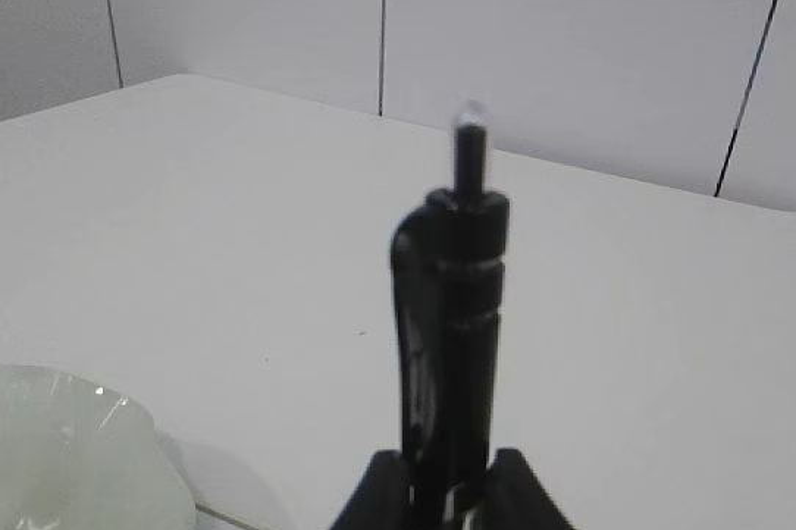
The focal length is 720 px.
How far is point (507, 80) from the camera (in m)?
0.77
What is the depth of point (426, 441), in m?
0.10
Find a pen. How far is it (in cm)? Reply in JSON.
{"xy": [448, 245], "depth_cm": 9.2}
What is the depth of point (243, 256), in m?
0.55
